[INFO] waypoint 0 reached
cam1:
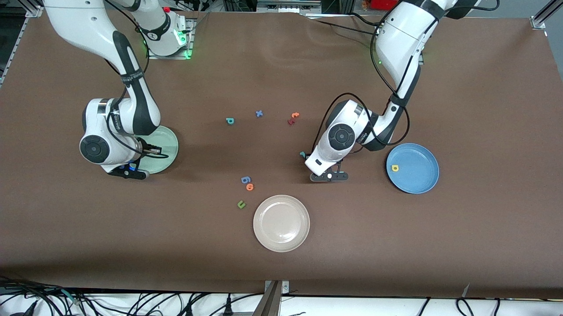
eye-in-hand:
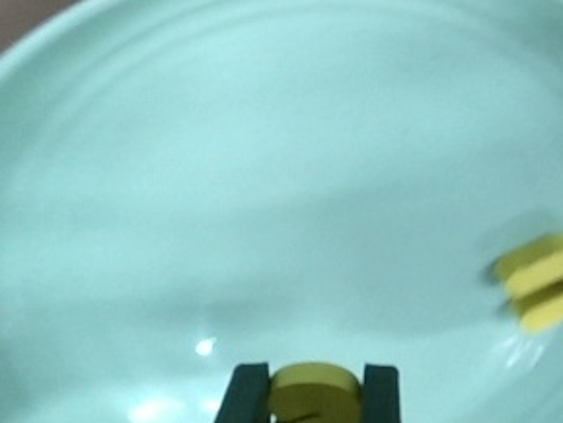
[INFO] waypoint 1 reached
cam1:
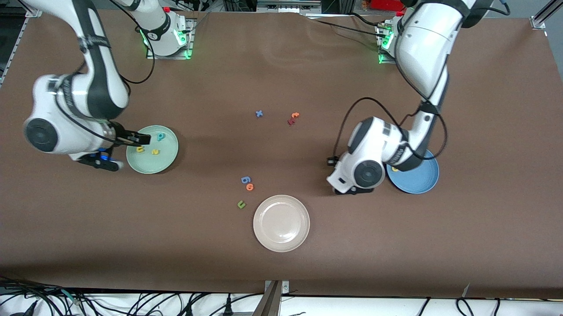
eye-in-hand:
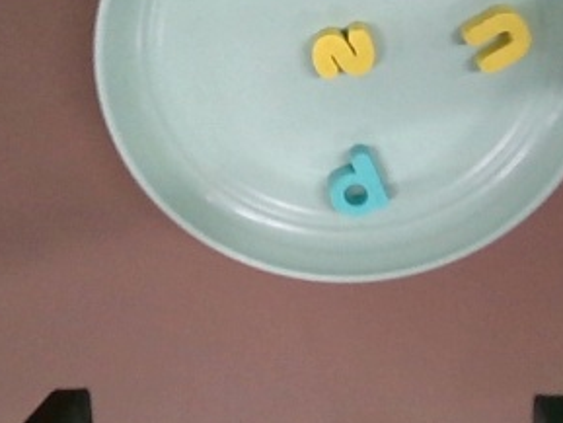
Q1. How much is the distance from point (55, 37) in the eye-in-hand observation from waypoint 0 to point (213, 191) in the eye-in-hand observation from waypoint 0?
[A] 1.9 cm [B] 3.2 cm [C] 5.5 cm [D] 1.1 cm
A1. C

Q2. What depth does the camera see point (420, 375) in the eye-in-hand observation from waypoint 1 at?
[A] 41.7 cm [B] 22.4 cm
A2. A

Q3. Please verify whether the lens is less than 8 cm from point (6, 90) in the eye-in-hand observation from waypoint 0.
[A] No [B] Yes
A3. A

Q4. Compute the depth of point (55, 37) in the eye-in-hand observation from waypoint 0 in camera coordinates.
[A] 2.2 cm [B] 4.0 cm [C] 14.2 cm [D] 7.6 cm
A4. C

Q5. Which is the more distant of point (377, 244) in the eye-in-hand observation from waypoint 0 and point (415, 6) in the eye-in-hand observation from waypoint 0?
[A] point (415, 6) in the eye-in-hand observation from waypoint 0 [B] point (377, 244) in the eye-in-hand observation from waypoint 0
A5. B

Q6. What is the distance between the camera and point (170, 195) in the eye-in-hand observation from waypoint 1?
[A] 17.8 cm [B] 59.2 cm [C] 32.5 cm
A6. C

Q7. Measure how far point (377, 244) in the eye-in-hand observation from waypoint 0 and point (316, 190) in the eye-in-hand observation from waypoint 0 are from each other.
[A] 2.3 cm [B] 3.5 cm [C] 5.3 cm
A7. A

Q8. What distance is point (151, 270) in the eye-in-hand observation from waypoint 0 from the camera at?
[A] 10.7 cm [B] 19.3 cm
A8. B

